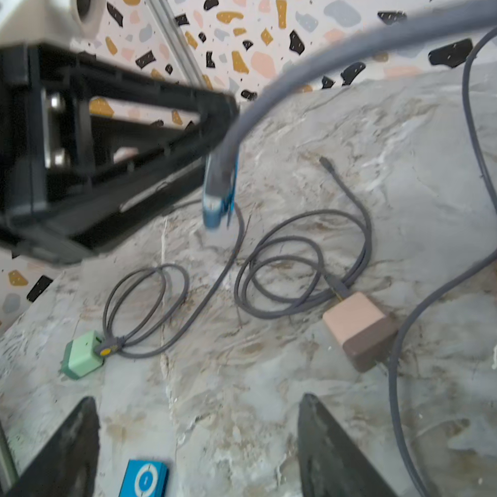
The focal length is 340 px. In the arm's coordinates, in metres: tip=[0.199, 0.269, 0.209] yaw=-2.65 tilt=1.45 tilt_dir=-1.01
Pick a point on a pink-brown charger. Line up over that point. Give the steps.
Pink-brown charger: pixel (358, 328)
Going straight down, the gripper lands: below the image
Gap right in the image ≈ 0.051 m
Gap up in the image ≈ 0.125 m
Image right, in the arm's axes = (cos(yaw), sin(yaw)) = (cos(-2.65), sin(-2.65)) = (-0.882, -0.472)
Image up, in the arm's axes = (-sin(yaw), cos(yaw)) = (0.472, -0.882)
Move = gap right × image right + gap up × image up = 0.051 × (-0.882, -0.472) + 0.125 × (0.472, -0.882) = (0.014, -0.134) m
Target = tip + move = (0.199, 0.269) + (0.014, -0.134) = (0.213, 0.135) m
Distance to move = √(0.014² + (-0.134)²) = 0.135 m
Lined up already (within 0.02 m)? 0.135 ≥ 0.02, so no
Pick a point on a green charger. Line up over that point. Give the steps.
Green charger: pixel (82, 355)
Going straight down, the gripper lands: below the image
Gap right in the image ≈ -0.249 m
Gap up in the image ≈ 0.202 m
Image right, in the arm's axes = (cos(yaw), sin(yaw)) = (cos(-2.65), sin(-2.65)) = (-0.882, -0.472)
Image up, in the arm's axes = (-sin(yaw), cos(yaw)) = (0.472, -0.882)
Move = gap right × image right + gap up × image up = -0.249 × (-0.882, -0.472) + 0.202 × (0.472, -0.882) = (0.315, -0.061) m
Target = tip + move = (0.199, 0.269) + (0.315, -0.061) = (0.514, 0.208) m
Distance to move = √(0.315² + (-0.061)²) = 0.321 m
Lined up already (within 0.02 m)? 0.321 ≥ 0.02, so no
